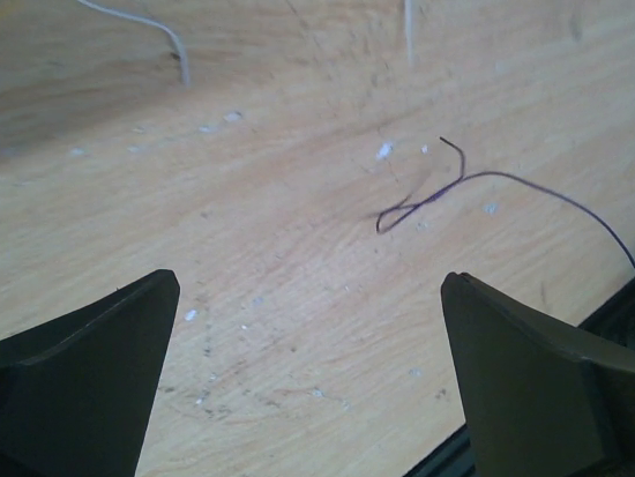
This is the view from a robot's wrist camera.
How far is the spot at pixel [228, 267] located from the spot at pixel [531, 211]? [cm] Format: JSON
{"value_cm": 27.2}
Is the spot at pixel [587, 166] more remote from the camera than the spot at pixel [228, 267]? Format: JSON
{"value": true}
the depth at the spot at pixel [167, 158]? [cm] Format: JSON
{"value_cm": 23.0}
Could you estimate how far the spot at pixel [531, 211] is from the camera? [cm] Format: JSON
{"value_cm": 39.0}
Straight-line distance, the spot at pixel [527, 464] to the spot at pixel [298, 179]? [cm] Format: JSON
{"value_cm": 20.4}
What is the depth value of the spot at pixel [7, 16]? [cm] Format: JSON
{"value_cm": 18.6}
